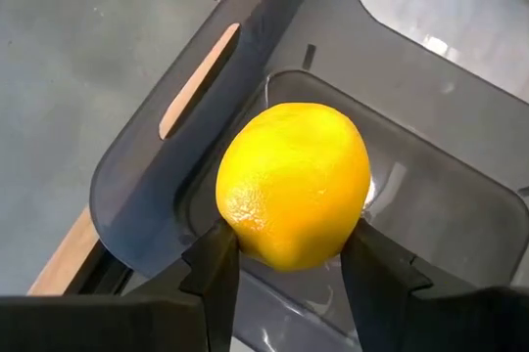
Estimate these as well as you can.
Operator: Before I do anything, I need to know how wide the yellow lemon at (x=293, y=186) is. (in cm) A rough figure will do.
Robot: 4 cm
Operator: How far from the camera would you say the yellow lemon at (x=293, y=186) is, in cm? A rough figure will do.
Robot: 9 cm
